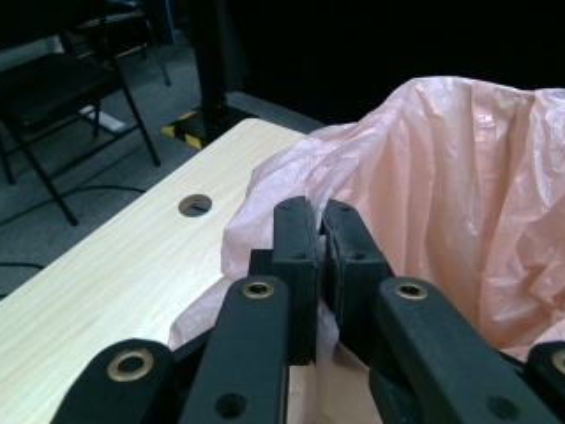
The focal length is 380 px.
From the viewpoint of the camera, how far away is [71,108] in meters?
1.25

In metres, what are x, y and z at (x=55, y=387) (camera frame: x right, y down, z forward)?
(-0.227, 0.176, 0.377)

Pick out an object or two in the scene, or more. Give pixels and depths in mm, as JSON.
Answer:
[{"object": "pink bag", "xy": [472, 204], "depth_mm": 196}]

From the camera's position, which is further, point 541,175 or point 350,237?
point 541,175

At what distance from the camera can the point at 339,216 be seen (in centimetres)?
10.0

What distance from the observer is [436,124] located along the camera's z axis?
0.632 ft

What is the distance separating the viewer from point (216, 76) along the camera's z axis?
1666 millimetres

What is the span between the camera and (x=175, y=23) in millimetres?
2405

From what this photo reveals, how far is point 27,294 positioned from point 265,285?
0.50 m

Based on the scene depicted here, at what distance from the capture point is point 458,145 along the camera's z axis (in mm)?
194

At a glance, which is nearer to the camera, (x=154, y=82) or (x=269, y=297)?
(x=269, y=297)

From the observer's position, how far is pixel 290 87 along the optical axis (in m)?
1.59

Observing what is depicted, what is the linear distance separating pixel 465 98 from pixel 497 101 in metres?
0.01

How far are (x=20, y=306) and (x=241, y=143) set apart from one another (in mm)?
407

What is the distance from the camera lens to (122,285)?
465mm

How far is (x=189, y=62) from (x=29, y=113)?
4.550 feet

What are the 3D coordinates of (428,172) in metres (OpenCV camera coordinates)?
(0.074, -0.020, 0.194)

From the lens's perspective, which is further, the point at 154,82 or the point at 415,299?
the point at 154,82
